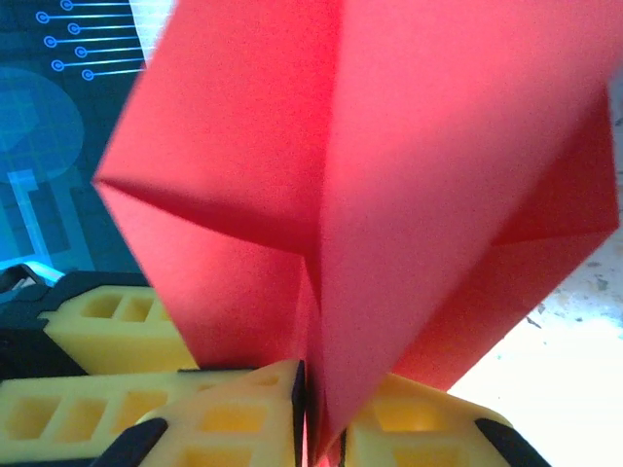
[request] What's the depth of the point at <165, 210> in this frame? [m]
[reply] Roughly 0.073 m.
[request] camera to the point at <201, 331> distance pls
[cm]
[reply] 9.2 cm.
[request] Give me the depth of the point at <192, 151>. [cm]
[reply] The point at <192, 151> sits about 7.1 cm away.
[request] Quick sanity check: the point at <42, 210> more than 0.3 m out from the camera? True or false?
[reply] True
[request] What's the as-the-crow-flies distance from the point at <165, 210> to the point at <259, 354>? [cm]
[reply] It comes to 4.6 cm.
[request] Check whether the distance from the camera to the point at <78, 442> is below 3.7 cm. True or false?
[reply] False
